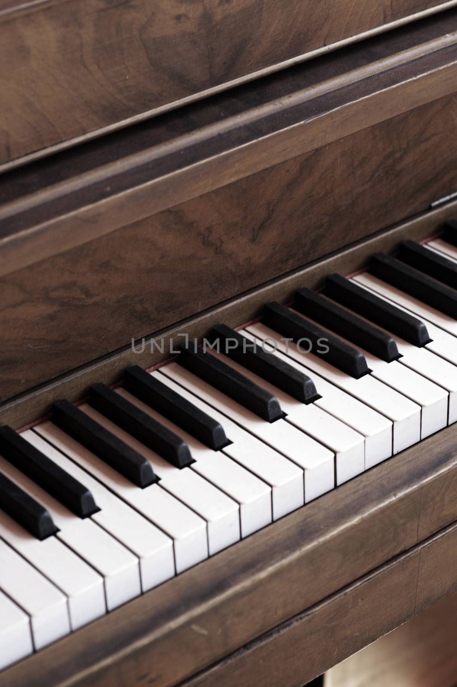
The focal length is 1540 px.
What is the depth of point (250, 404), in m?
0.959
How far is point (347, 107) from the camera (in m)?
0.979
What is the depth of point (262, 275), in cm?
103.9
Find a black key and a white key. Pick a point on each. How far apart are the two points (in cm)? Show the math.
Black key: at (265, 364), depth ≈ 98.7 cm
White key: at (267, 433), depth ≈ 94.0 cm
Gap across the image ≈ 4.1 cm
Depth gap = 98.7 − 94.0 = 4.7 cm
Total distance = √(gap across the image² + depth gap²) = √(4.1² + 4.7²) = 6.2 cm
